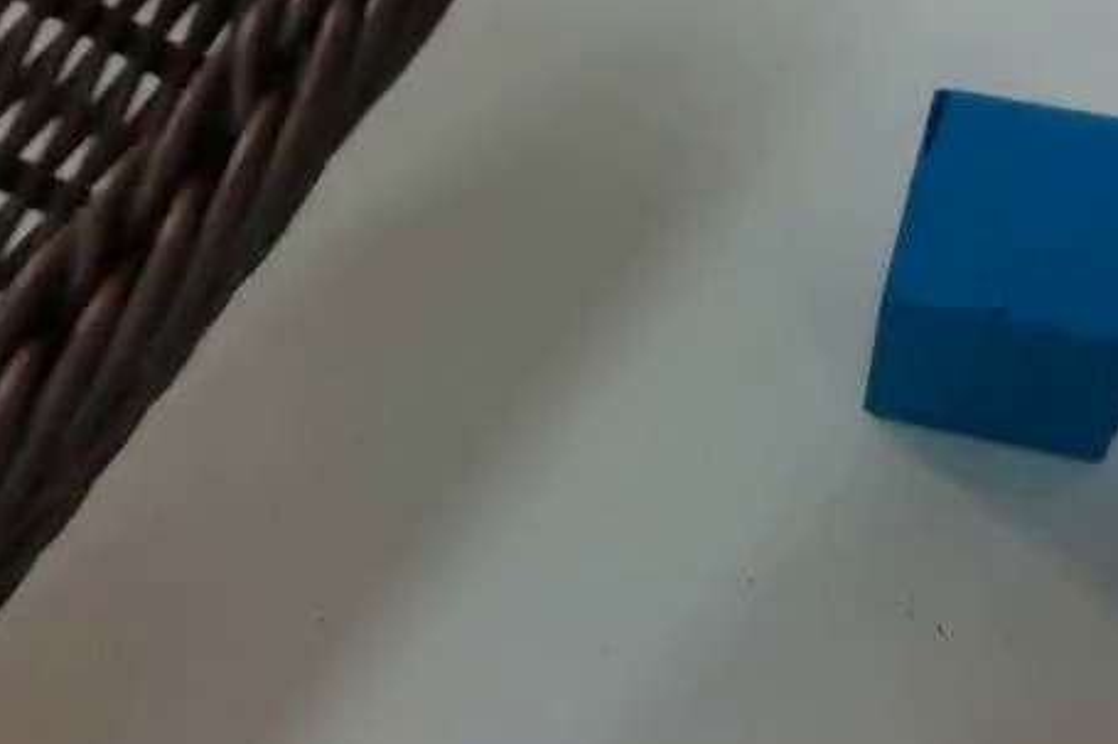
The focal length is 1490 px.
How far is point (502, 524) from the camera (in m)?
0.315
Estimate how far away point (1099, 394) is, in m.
0.288
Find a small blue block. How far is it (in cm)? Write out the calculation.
Location: (1025, 300)
Edges: (998, 439), (1063, 112)
Apparent size = √((1063 − 998)² + (439 − 112)²) = 333 px
True size ≈ 6.6 cm
Distance = focal length × true size / apparent size = 1490 × 6.6 / 333 = 29.5 cm
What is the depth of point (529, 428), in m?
0.324
